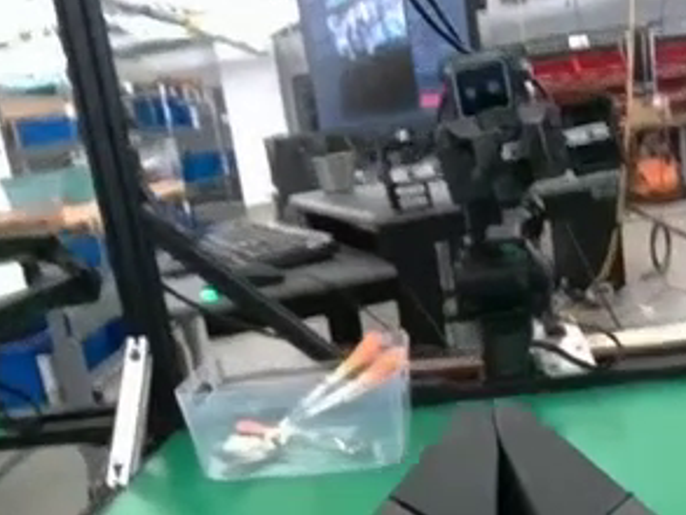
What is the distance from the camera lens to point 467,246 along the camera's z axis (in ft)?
2.43

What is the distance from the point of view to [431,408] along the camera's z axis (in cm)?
75.0

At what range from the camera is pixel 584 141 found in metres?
0.58

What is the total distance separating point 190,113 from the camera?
4789 mm

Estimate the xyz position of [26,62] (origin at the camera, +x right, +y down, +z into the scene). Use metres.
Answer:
(-1.801, -1.115, 4.615)

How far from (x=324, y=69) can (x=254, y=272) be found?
0.66m

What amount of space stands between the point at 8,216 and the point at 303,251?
1441 millimetres

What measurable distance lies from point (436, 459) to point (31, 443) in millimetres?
853

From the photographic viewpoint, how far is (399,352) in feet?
2.38

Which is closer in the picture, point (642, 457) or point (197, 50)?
point (642, 457)

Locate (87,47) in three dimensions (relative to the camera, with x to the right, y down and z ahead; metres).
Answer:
(-0.232, -0.191, 0.735)

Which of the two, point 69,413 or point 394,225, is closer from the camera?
point 69,413

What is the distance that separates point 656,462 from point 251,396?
0.34m

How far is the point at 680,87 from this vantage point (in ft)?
16.39

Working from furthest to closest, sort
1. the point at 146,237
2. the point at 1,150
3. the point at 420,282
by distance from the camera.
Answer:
1. the point at 1,150
2. the point at 420,282
3. the point at 146,237

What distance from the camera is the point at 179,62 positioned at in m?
4.91

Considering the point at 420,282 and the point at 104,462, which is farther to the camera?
the point at 420,282

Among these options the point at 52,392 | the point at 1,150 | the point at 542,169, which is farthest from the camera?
the point at 1,150

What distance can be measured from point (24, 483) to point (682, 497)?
279.3cm

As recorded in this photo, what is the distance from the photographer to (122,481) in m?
0.69

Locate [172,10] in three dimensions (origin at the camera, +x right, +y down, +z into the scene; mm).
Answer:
(-1052, -1535, 4968)

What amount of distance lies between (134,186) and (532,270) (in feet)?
1.27

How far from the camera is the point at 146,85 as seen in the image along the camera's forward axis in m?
4.77
